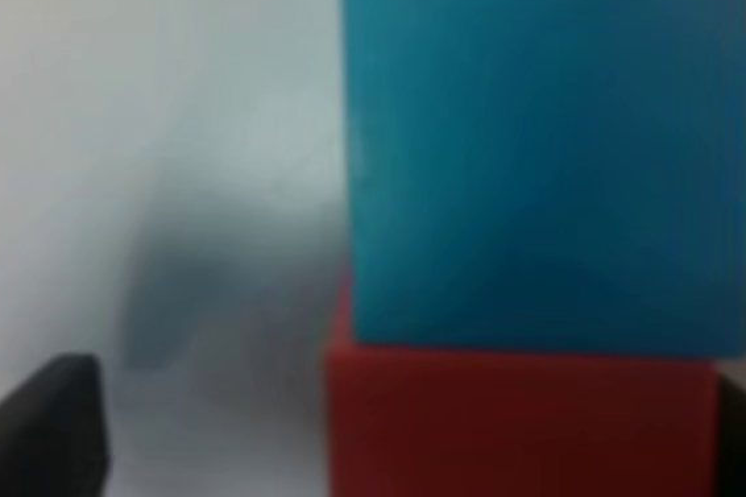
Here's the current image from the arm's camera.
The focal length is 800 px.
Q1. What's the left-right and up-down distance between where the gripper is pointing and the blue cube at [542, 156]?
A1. right 17mm, then up 47mm

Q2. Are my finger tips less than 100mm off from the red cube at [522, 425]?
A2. yep

